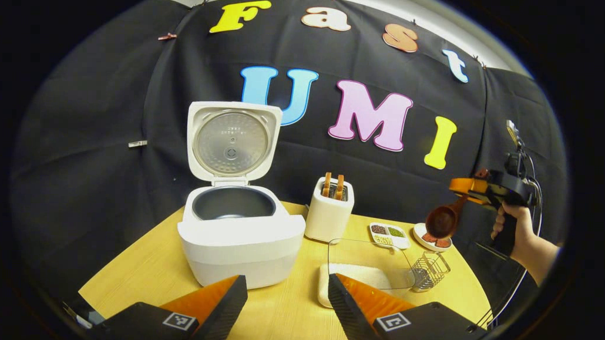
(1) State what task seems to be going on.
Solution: Preparing food with hand-held grippers
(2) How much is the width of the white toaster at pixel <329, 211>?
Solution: Roughly 12.3 cm.
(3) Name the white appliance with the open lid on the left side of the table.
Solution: A rice cooker
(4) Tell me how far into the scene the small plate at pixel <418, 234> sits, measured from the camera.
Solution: About 61.4 cm from the camera.
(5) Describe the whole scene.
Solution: A light wooden table stands in front of a black cloth backdrop decorated with colorful letters reading "Fast UMI". On the table are an open white rice cooker, a white toaster with bread in it, a divided dish and a few other items. Gripper jaws show at the bottom edge, and a hand on the right holds another gripper device with a brown ladle-like utensil.
